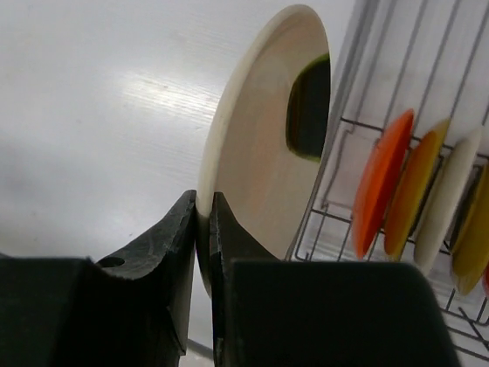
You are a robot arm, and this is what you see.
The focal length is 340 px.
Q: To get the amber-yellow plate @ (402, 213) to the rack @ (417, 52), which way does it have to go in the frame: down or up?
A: Up.
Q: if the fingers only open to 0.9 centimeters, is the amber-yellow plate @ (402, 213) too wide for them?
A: Yes.
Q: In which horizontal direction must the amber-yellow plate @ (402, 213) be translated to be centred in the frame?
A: Left.
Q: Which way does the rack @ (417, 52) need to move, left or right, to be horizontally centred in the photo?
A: Left.
